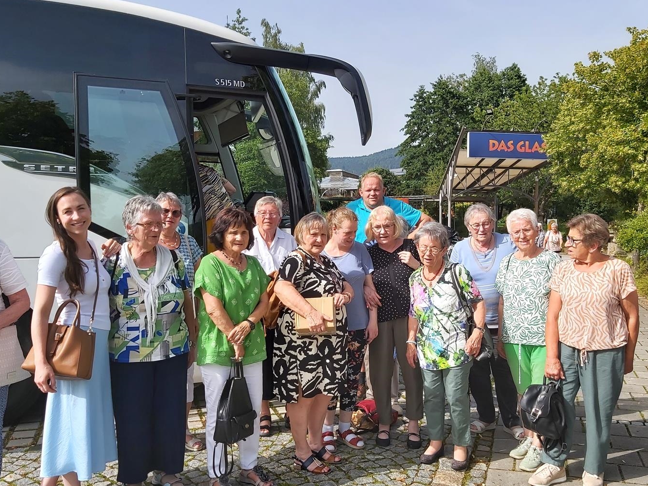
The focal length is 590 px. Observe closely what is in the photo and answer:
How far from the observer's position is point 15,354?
3.43 metres

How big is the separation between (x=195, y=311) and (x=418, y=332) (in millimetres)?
1593

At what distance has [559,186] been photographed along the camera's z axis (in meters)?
35.4

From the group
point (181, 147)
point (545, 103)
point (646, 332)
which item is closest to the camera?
point (181, 147)

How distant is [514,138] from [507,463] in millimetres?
14506

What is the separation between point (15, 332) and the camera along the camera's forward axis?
3465 mm

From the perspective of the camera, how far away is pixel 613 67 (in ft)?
68.7

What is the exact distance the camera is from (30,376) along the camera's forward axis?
448 cm

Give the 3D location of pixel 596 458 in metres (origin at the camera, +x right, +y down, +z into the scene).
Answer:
(1.77, 1.39, 3.75)

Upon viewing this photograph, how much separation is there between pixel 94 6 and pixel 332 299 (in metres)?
3.25

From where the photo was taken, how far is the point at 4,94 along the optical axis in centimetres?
477

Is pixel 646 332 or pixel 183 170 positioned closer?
pixel 183 170

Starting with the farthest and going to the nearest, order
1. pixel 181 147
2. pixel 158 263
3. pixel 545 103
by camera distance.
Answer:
pixel 545 103 → pixel 181 147 → pixel 158 263

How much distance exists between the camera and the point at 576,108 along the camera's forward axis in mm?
26316

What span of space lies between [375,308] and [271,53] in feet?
8.41

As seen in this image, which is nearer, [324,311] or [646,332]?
[324,311]

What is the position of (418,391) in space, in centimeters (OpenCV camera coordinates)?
(74, 116, 458)

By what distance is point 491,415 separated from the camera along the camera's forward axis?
4.86 m

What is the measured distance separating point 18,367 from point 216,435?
1209mm

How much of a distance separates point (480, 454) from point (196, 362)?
7.40 ft

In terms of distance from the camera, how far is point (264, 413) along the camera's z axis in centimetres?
499

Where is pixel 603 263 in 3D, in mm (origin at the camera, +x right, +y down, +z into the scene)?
(1797, 132, 3773)
